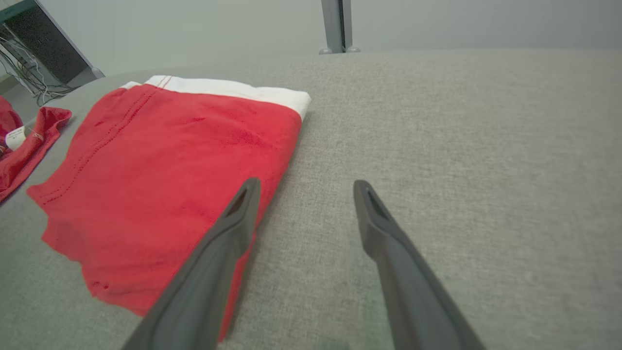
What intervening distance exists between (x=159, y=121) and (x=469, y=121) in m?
0.232

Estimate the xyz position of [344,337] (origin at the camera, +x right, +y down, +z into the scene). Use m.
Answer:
(0.016, 0.077, 0.107)

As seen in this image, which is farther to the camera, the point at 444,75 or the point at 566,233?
the point at 444,75

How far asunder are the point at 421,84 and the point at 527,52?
0.447 ft

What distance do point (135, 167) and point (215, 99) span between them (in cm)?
7.3

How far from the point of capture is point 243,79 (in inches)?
11.58

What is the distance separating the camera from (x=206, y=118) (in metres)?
0.167

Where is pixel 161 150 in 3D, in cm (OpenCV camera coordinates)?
(-9.8, -1.4, 15.5)

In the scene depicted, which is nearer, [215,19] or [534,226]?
[534,226]

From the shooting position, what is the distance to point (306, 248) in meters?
0.135

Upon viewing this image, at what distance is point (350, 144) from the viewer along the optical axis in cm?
17.8

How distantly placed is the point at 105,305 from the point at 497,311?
21.5 cm

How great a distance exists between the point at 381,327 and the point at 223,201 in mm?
103

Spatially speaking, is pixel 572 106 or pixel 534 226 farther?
pixel 572 106

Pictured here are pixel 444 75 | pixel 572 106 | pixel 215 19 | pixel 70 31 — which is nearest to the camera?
pixel 572 106

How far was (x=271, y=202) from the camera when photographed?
15.8cm

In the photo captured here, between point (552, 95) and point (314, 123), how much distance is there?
194 mm

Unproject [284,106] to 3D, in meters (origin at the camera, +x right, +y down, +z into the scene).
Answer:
(-0.019, -0.049, 0.178)

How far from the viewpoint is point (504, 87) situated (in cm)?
19.6

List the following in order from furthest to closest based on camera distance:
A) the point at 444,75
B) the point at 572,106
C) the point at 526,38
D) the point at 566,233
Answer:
the point at 526,38, the point at 444,75, the point at 572,106, the point at 566,233

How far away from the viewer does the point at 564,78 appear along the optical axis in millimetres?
194

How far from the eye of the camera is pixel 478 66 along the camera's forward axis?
9.00 inches

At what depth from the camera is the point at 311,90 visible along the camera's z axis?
0.243m
